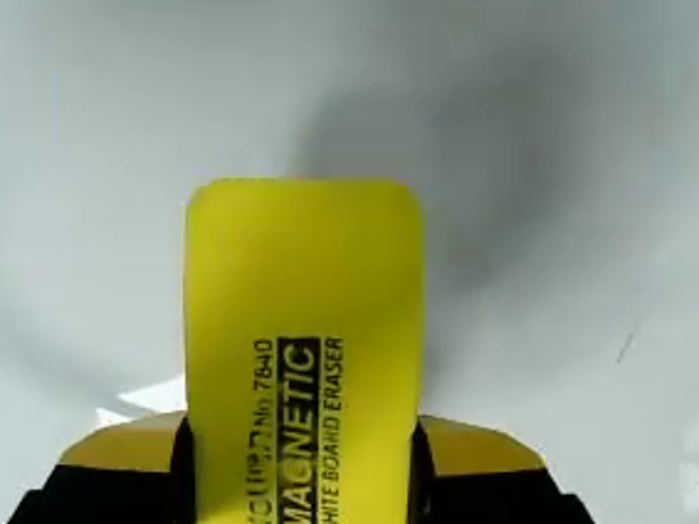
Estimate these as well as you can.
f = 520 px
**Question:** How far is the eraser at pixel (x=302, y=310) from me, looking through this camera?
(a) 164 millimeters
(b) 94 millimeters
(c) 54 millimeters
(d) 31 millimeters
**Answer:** b

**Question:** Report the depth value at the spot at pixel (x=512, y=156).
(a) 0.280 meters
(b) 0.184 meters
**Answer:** b

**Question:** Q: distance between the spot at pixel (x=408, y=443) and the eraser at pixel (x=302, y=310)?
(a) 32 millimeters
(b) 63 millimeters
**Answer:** a

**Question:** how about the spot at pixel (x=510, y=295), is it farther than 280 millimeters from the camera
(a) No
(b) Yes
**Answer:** a

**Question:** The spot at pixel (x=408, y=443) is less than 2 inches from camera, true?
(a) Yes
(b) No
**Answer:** b

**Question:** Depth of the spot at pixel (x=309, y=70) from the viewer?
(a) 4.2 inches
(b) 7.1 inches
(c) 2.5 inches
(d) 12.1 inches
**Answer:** b

